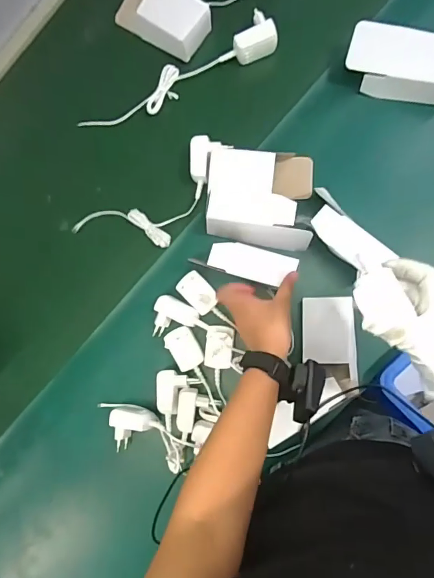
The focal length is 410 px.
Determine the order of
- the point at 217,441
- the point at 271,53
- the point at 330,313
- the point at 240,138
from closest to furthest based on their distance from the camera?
the point at 217,441
the point at 330,313
the point at 271,53
the point at 240,138

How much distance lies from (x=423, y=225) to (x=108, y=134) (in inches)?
20.11

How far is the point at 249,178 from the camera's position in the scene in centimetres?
58.3

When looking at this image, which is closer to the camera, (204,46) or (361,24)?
(361,24)

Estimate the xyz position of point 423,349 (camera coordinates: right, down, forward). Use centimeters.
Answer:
(18.7, 5.6, 37.4)

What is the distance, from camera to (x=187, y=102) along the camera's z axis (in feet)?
2.17

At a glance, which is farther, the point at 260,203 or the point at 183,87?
the point at 183,87

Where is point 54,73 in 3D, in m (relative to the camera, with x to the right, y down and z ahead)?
(-0.262, -0.345, 0.692)

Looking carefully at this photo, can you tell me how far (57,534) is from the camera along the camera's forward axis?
2.095 feet

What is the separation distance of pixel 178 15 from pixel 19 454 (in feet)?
2.29

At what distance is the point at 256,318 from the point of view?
0.49 metres

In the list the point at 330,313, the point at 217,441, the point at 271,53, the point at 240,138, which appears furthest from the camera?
the point at 240,138

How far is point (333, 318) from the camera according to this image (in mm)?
548

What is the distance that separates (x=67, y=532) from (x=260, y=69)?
0.80 m

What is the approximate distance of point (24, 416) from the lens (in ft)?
2.06

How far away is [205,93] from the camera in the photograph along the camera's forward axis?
26.04 inches

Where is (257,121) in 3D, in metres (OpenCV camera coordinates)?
(0.066, -0.273, 0.706)

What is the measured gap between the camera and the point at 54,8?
0.69m

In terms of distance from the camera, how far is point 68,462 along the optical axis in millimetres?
643

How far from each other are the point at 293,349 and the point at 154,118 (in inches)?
16.12

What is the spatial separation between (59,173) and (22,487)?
1.704ft

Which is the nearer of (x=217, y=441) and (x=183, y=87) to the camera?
(x=217, y=441)

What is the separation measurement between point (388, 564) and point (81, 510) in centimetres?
55.5
